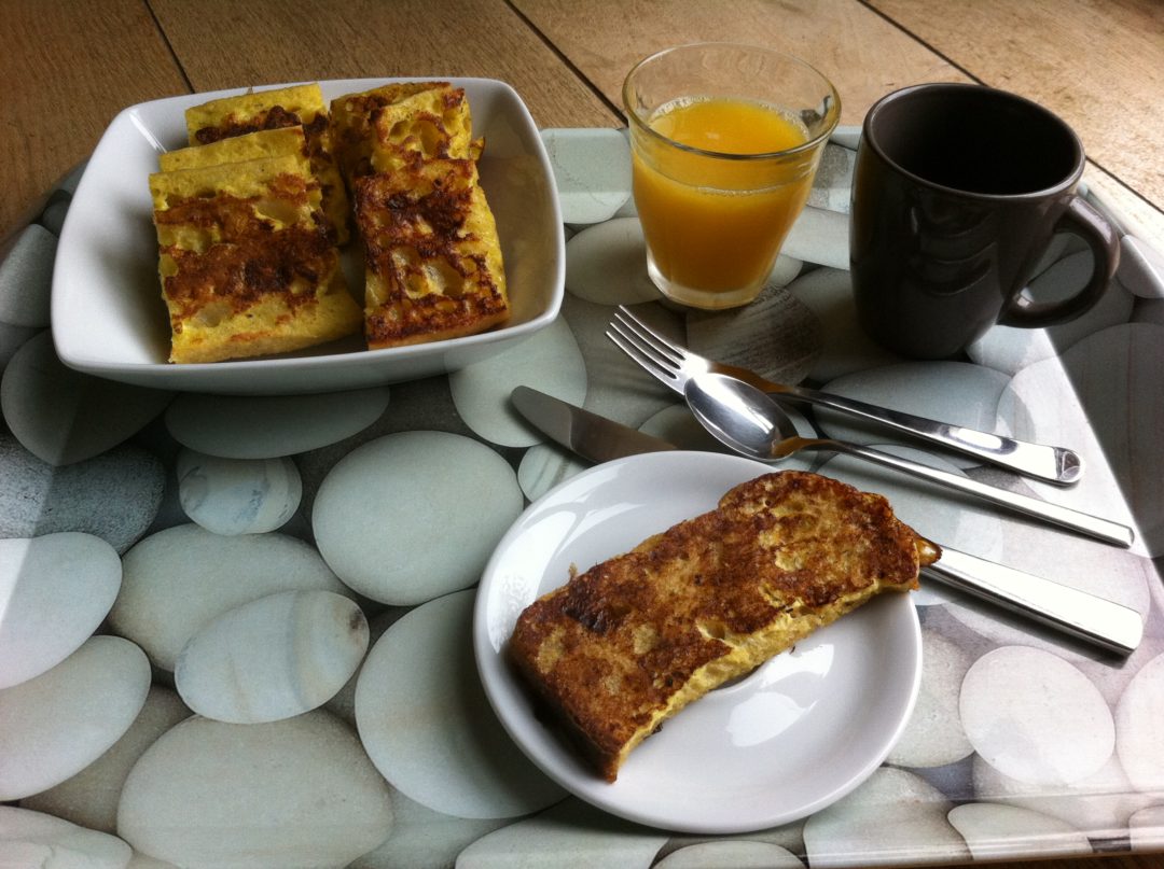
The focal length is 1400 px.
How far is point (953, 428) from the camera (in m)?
0.512
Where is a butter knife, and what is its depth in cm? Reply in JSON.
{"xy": [948, 568], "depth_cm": 46.4}
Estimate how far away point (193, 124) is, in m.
0.566
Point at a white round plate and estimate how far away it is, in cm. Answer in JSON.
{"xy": [732, 725], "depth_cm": 42.8}
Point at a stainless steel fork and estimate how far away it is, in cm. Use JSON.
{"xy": [920, 428], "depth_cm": 51.1}
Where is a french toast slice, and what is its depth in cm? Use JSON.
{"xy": [706, 604], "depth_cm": 43.7}
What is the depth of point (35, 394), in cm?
51.6
